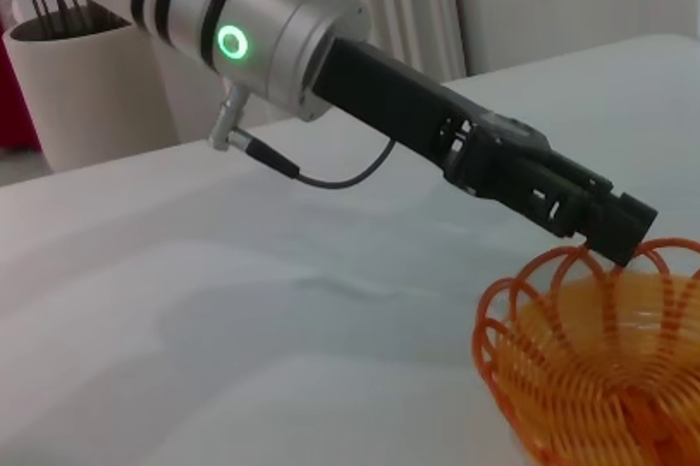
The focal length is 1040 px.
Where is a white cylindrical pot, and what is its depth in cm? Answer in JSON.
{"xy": [92, 90], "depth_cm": 195.6}
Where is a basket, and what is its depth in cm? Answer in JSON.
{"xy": [685, 411], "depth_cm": 40.7}
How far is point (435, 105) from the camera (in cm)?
40.1
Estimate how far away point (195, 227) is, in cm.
63.7
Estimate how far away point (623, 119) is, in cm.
71.6
